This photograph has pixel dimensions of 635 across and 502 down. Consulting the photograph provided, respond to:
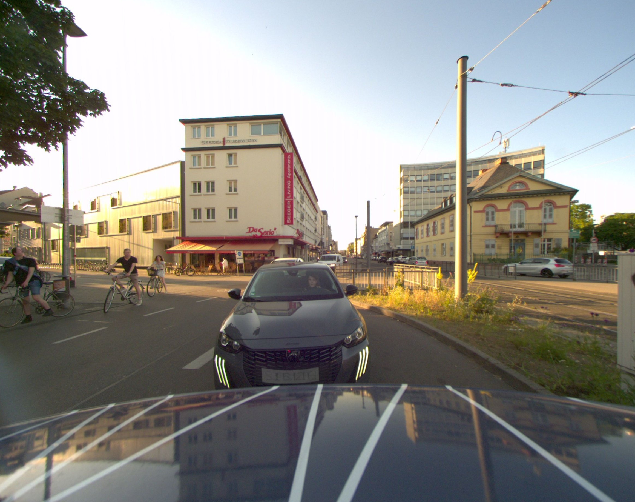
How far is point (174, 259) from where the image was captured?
89.6ft

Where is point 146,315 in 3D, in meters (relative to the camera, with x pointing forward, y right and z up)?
(7.44, -5.10, -1.93)

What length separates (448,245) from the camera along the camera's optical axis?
1542 inches

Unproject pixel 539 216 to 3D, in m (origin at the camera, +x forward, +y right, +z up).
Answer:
(29.21, 26.07, 3.97)

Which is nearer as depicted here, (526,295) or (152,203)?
(526,295)

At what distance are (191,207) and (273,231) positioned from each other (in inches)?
364

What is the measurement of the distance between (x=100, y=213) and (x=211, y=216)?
2117 centimetres

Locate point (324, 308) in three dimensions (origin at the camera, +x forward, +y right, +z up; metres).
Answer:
(3.35, 0.10, -0.79)

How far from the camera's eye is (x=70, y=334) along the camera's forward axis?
19.1 ft

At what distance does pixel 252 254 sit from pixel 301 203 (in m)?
16.2

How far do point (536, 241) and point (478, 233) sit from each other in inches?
236

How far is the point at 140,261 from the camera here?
100 feet

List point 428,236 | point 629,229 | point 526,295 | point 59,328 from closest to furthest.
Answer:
point 59,328
point 526,295
point 428,236
point 629,229

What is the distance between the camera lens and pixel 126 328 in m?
6.14

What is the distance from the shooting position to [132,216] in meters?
31.3

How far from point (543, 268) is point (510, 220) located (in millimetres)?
16000

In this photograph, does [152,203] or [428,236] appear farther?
[428,236]

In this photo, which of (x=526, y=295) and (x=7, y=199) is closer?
(x=526, y=295)

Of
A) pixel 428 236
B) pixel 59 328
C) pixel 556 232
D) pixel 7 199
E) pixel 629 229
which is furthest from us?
pixel 629 229

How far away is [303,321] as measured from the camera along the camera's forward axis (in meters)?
2.91

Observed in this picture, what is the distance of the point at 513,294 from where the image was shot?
9.94m

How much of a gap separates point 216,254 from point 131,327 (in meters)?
21.0

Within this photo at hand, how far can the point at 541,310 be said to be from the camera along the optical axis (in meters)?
7.02
